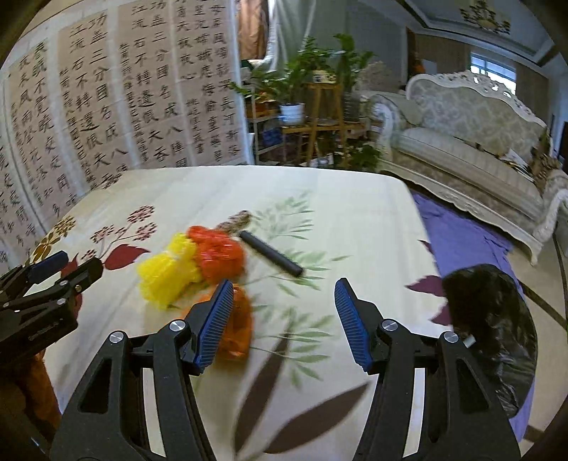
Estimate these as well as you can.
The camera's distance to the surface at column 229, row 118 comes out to 106.9 cm.
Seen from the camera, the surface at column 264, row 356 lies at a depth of 15.4 cm.
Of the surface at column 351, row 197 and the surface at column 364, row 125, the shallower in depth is the surface at column 351, row 197.
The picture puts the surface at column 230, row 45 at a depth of 82.8 cm.
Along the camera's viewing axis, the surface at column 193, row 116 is 93.6 cm out.
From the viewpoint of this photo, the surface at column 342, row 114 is 122.4 cm away.
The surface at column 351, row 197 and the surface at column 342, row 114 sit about 115.6 cm from each other.
